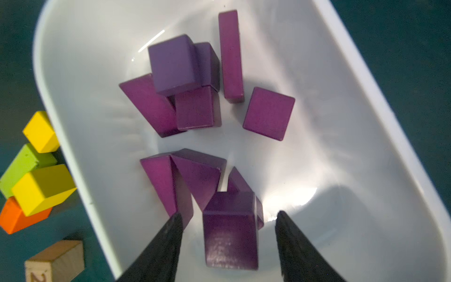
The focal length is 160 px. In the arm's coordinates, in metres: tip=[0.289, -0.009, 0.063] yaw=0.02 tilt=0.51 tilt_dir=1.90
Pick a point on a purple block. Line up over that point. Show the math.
Purple block: pixel (230, 234)
Where the gripper would land: (226, 222)
Offset right in the image ≈ 0.004 m
Offset up in the image ≈ 0.000 m
Image right, in the arm's axes = (cos(yaw), sin(yaw)) = (cos(0.02), sin(0.02)) = (1.000, 0.020)
Image up, in the arm's axes = (-sin(yaw), cos(yaw)) = (-0.020, 1.000)
Move = offset right × image right + offset up × image up = 0.004 × (1.000, 0.020) + 0.000 × (-0.020, 1.000) = (0.004, 0.000) m
Target = tip + move = (0.289, -0.009) + (0.004, 0.000) = (0.293, -0.009) m
Distance to move = √(0.004² + 0.000²) = 0.004 m
Lined up already (within 0.02 m)? 0.004 < 0.02, so yes
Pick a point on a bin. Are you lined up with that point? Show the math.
Bin: pixel (341, 122)
Where the gripper would land: (226, 222)
Offset right in the image ≈ 0.068 m
Offset up in the image ≈ 0.058 m
Image right, in the arm's axes = (cos(yaw), sin(yaw)) = (cos(0.02), sin(0.02)) = (1.000, 0.020)
Image up, in the arm's axes = (-sin(yaw), cos(yaw)) = (-0.020, 1.000)
Move = offset right × image right + offset up × image up = 0.068 × (1.000, 0.020) + 0.058 × (-0.020, 1.000) = (0.067, 0.059) m
Target = tip + move = (0.289, -0.009) + (0.067, 0.059) = (0.356, 0.050) m
Distance to move = √(0.067² + 0.059²) = 0.089 m
Lined up (within 0.02 m)? 0.089 ≥ 0.02, so no
